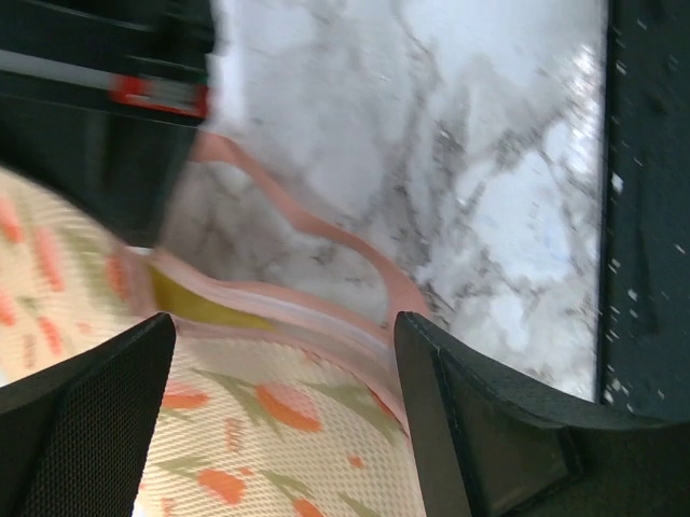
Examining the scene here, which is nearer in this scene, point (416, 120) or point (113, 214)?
point (113, 214)

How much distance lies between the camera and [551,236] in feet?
0.705

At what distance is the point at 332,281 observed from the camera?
0.787ft

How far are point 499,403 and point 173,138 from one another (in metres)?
0.100

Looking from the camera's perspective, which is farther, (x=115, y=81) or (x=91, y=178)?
(x=91, y=178)

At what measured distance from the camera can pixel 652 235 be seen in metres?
0.206

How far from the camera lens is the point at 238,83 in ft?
0.811

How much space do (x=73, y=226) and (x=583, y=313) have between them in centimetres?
21.7

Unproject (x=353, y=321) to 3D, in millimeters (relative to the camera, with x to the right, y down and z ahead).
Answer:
(3, 29, 216)

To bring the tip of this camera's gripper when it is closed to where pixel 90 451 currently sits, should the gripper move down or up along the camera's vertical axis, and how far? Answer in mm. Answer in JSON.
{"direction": "down", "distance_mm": 17}

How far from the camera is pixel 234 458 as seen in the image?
197 millimetres

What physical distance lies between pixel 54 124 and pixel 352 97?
0.486 feet

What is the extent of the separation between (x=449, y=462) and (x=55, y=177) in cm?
12.9

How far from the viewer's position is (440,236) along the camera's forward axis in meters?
0.226

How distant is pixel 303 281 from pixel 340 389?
64mm

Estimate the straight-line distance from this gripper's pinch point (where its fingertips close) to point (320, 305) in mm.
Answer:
68

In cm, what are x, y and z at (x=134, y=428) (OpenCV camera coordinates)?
(-5.1, 4.1, 10.8)

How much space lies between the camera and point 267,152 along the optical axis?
0.245 metres

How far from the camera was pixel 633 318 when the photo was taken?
0.209m

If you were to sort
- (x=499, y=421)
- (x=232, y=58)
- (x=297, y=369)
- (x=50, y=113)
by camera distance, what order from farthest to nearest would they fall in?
(x=232, y=58) → (x=297, y=369) → (x=50, y=113) → (x=499, y=421)

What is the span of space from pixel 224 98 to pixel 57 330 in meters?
0.145

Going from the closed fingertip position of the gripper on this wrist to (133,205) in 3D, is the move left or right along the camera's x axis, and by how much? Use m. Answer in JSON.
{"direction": "left", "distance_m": 0.049}

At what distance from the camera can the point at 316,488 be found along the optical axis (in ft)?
0.658

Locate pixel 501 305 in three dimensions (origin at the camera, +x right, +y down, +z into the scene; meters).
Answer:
(0.072, 0.022, 0.221)

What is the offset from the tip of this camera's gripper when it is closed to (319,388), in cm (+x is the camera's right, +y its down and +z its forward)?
(0.9, 3.6, 5.3)

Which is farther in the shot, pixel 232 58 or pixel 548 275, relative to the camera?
pixel 232 58

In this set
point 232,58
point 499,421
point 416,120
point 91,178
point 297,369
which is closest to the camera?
point 499,421
